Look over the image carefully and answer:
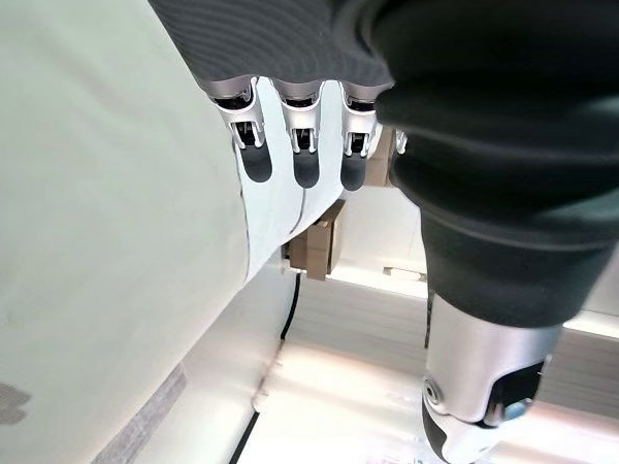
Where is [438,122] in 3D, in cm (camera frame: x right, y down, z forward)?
(2.3, -1.9, 5.6)

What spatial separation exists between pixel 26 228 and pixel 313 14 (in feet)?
1.119

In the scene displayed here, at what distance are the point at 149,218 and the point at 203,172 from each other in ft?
0.407

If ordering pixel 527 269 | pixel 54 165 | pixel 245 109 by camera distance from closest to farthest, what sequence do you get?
pixel 527 269 < pixel 245 109 < pixel 54 165

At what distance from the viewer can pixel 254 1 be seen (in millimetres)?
69

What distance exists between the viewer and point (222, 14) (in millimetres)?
74

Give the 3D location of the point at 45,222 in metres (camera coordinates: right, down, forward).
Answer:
(-0.241, -0.008, 0.311)

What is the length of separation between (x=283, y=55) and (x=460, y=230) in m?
0.059

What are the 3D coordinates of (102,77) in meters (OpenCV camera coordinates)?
(-0.200, -0.150, 0.337)

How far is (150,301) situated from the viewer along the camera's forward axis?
456 millimetres

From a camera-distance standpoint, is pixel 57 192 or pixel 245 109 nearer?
pixel 245 109

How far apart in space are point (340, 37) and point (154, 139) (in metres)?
0.396

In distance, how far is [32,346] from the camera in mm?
326

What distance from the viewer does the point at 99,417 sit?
42.5 centimetres

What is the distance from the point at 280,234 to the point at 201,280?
14.16 inches

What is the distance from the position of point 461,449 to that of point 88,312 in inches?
16.12

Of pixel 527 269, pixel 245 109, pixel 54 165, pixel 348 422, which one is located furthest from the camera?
pixel 348 422

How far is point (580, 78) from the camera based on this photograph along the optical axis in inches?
1.81

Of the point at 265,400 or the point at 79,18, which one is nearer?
the point at 79,18

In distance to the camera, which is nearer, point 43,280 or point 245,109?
point 245,109

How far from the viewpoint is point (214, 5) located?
0.238ft

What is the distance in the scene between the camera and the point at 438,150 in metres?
0.061

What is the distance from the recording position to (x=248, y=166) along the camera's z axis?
16.7 centimetres
